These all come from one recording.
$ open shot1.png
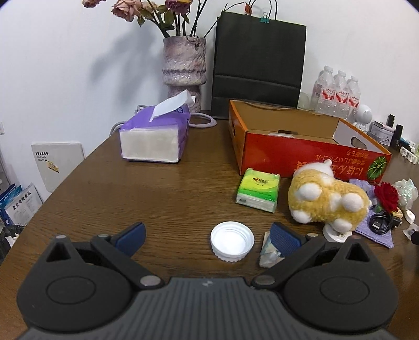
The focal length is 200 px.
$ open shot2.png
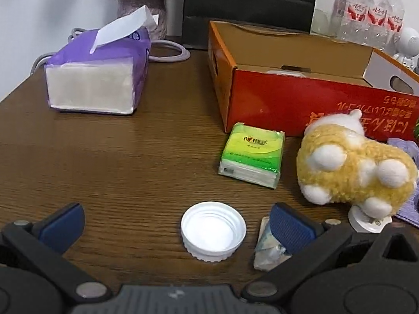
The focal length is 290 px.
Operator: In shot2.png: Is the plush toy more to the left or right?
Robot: Right.
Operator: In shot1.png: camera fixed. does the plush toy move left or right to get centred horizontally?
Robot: Left.
